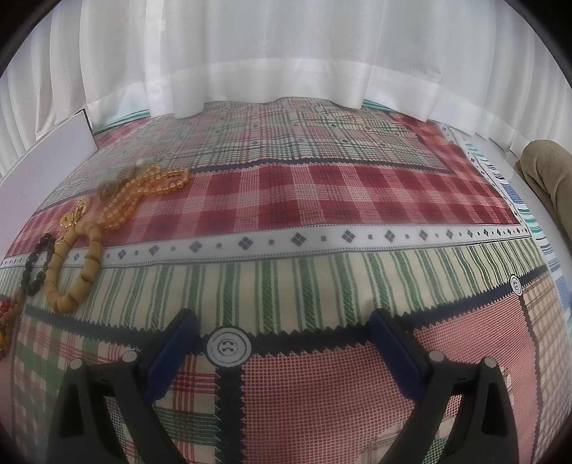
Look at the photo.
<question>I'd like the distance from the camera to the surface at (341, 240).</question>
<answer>From the viewpoint of this photo, the surface at (341, 240) is 142 millimeters away.</answer>
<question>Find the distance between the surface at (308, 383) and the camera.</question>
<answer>The surface at (308, 383) is at a depth of 90 millimeters.</answer>
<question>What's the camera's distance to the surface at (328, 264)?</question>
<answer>Measured from the camera, the surface at (328, 264) is 131 millimeters away.</answer>
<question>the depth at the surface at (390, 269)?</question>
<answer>The distance from the camera to the surface at (390, 269) is 128 millimeters.</answer>
